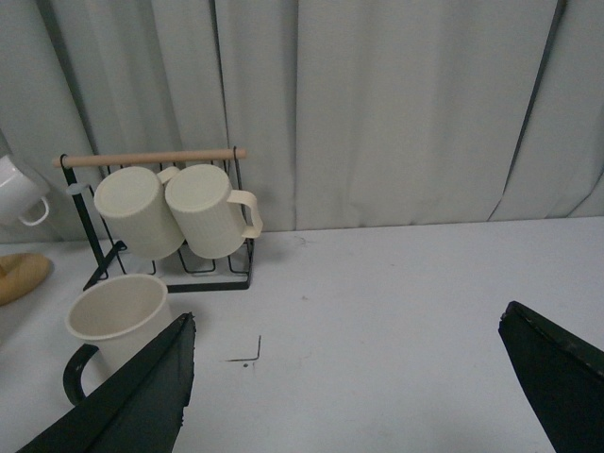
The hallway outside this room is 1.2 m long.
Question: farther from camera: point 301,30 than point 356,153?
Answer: Nope

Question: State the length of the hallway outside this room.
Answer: The hallway is 1.2 m long.

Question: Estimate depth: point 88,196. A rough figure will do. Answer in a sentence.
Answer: The camera is 54 centimeters from point 88,196.

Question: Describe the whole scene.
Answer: A white table stands in front of pale grey curtains, with several light-coloured mugs towards the left side. Two cream items sit at a black wire rack topped by a wooden bar, and another mug is nearer the camera. Two dark gripper fingers reach in from the lower edges of the view.

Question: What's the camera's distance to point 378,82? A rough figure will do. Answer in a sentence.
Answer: It's roughly 50 centimeters from the lens.

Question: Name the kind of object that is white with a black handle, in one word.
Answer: Mug

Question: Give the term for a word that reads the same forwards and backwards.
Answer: A palindrome

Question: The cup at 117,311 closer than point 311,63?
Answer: Yep

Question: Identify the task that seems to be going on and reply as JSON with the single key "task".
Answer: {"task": "placing mugs on a drying rack"}

